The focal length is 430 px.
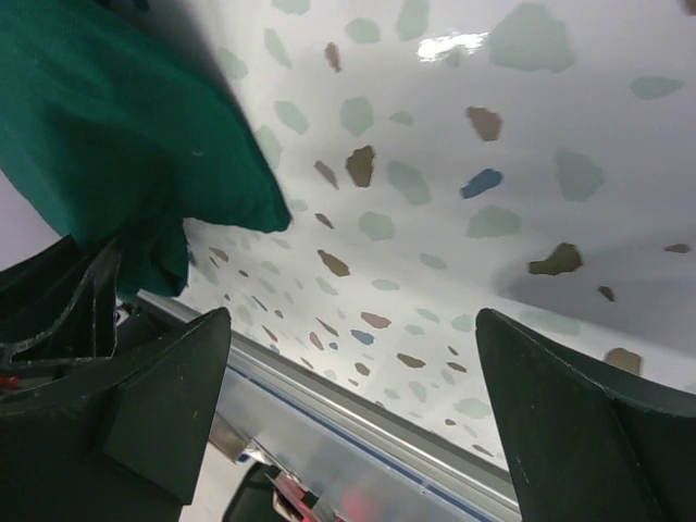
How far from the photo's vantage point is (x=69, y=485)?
2.62 inches

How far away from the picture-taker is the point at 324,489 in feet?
2.368

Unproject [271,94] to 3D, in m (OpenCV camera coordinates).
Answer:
(-0.032, -0.065, 0.160)

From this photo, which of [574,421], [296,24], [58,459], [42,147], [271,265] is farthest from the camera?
[271,265]

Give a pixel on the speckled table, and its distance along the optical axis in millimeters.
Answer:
(457, 163), 130 millimeters

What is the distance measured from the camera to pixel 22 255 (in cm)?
70.3

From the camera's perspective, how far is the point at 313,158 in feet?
0.556

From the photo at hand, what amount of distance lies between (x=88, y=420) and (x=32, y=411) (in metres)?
0.010

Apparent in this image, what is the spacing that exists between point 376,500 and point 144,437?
0.512m

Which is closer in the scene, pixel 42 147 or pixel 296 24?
pixel 296 24

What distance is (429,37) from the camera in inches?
4.32

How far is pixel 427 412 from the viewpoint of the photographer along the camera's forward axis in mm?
265

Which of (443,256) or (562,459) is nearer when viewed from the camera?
(562,459)

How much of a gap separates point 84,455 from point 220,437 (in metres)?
0.967

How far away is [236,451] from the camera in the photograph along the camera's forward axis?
3.088 ft

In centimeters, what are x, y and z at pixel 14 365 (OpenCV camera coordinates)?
(-14.7, 4.2, 18.2)

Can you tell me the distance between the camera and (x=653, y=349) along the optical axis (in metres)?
0.132

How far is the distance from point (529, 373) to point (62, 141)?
0.206m
